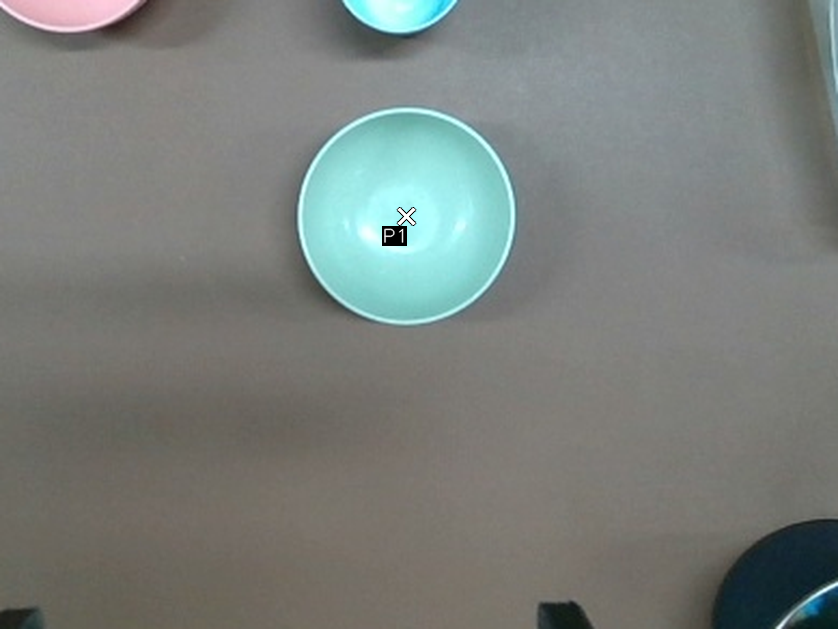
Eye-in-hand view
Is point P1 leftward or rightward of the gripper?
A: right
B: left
A
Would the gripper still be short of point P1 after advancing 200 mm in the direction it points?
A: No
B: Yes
B
